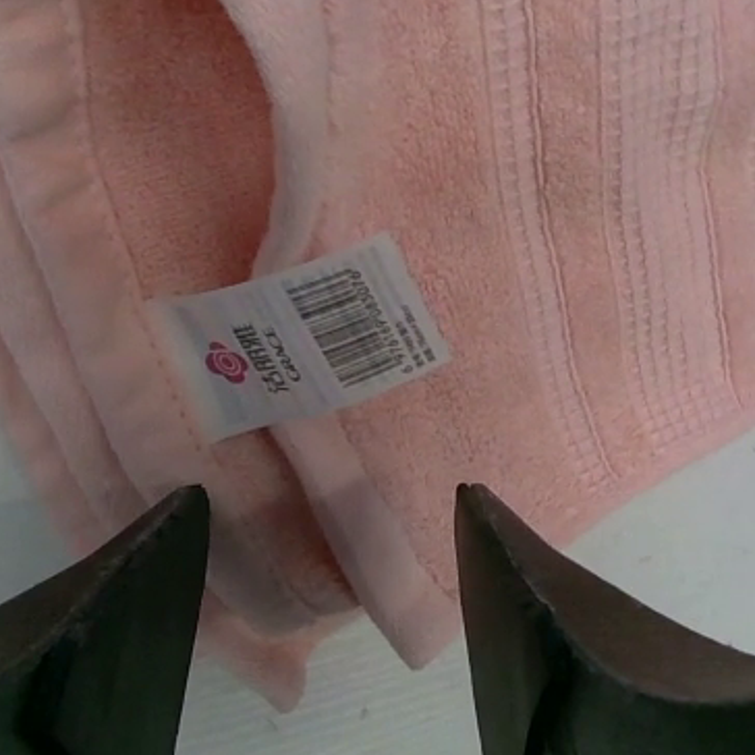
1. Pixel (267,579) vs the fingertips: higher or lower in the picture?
Lower.
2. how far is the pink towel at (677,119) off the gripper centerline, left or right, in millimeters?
Right by 75 mm.
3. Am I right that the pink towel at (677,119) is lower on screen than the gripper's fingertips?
No.
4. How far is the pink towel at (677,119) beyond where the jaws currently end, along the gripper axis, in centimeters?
7.8 cm.
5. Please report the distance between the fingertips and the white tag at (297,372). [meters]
0.025 m.
